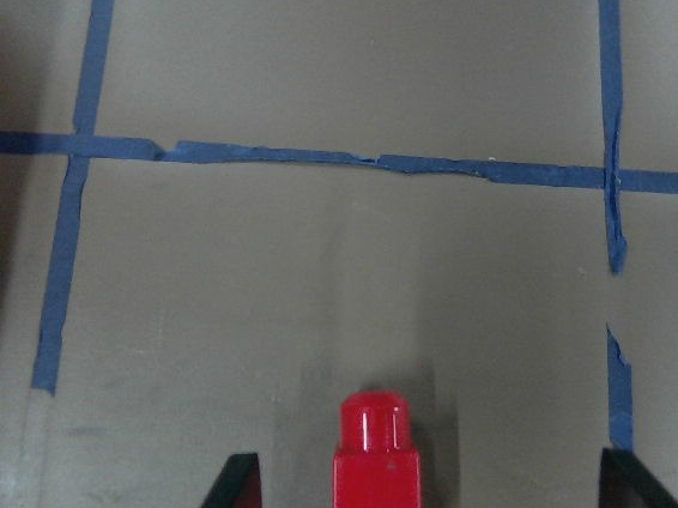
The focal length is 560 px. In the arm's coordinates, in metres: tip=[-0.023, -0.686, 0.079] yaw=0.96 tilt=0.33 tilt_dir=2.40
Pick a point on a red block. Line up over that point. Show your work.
Red block: pixel (376, 463)
Spot straight below the gripper: (413, 445)
Gap right in the image ≈ -0.013 m
Gap up in the image ≈ -0.006 m
Image right, in the arm's axes = (cos(yaw), sin(yaw)) = (cos(0.96), sin(0.96)) = (0.574, 0.819)
Image up, in the arm's axes = (-sin(yaw), cos(yaw)) = (-0.819, 0.574)
Move = gap right × image right + gap up × image up = -0.013 × (0.574, 0.819) + (-0.006) × (-0.819, 0.574) = (-0.003, -0.014) m
Goal = tip + move = (-0.023, -0.686) + (-0.003, -0.014) = (-0.026, -0.700) m
Distance to move = √((-0.003)² + (-0.014)²) = 0.014 m
Lined up to begin with (within 0.02 m)? 0.014 < 0.02, so yes
